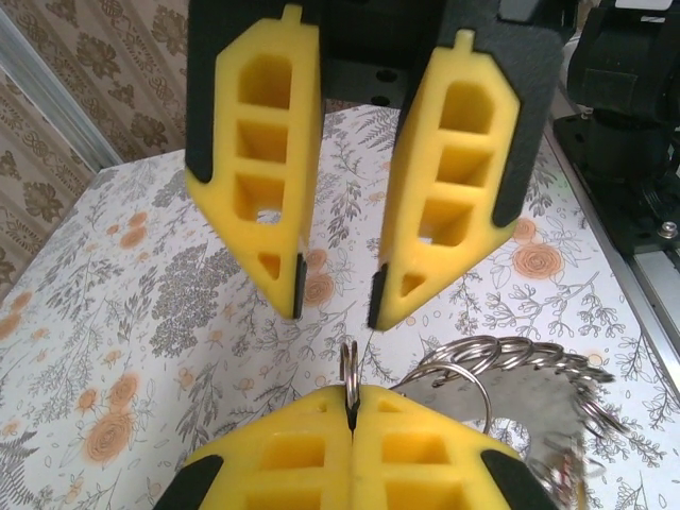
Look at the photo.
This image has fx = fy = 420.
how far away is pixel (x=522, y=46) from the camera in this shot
0.083 m from the camera.
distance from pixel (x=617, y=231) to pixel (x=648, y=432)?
Straight line: 0.163 m.
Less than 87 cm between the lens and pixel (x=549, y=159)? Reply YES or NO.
YES
